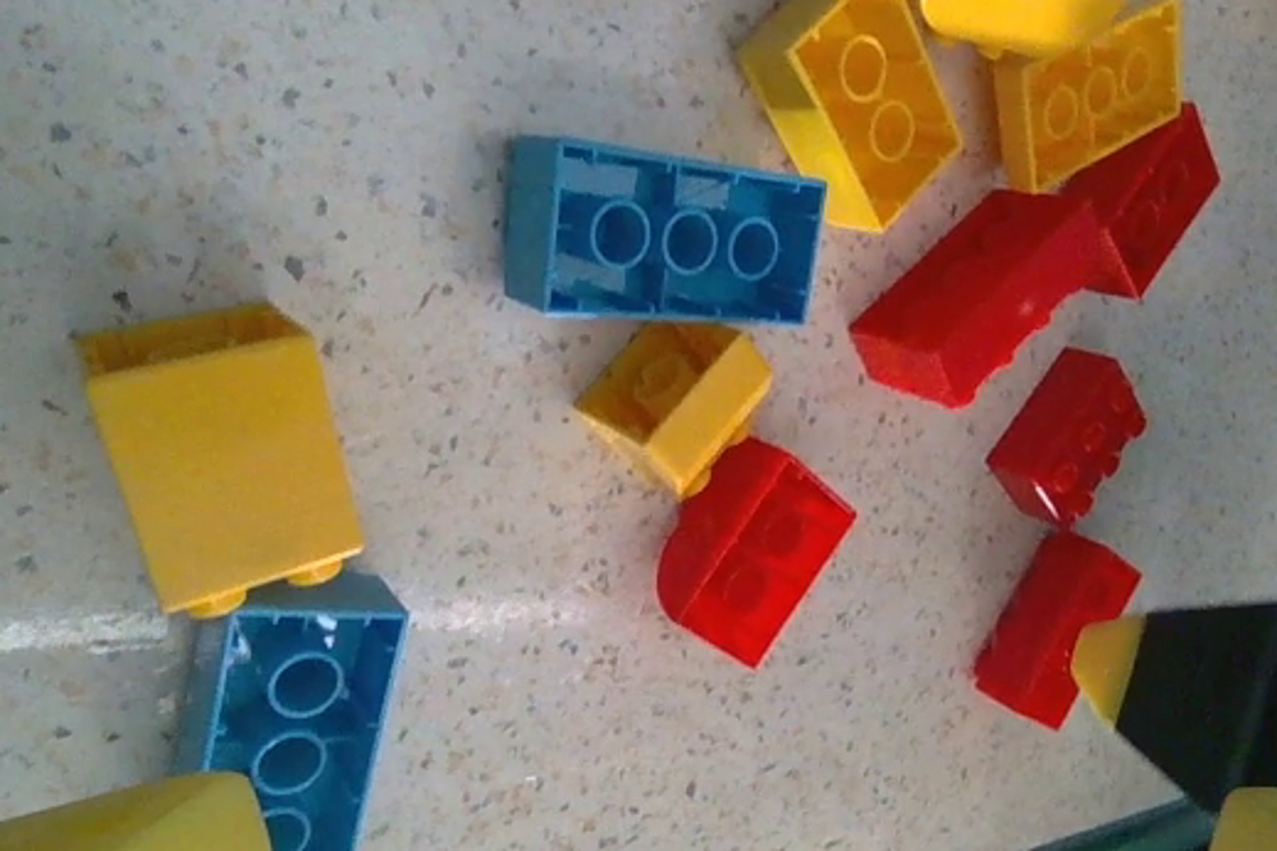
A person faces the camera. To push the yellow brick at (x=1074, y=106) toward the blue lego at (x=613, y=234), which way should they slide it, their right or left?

right

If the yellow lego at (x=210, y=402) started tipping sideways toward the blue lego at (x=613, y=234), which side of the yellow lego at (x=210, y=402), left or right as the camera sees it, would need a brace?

right

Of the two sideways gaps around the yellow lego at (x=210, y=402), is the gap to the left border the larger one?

no

